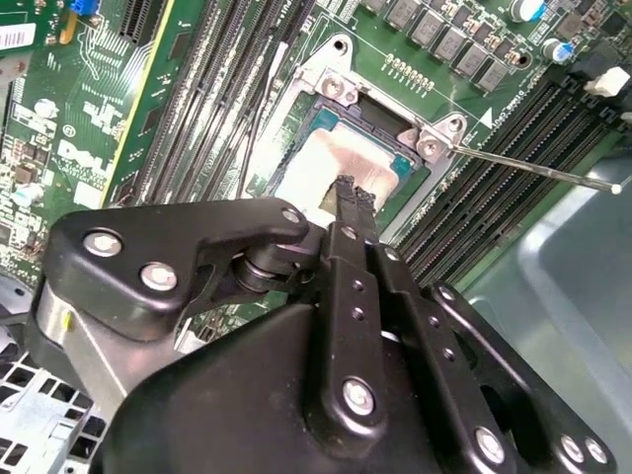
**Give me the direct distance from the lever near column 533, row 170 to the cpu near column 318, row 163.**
about 3.1in

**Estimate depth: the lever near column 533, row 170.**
about 4.6in

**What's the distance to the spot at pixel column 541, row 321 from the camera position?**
about 6.2in

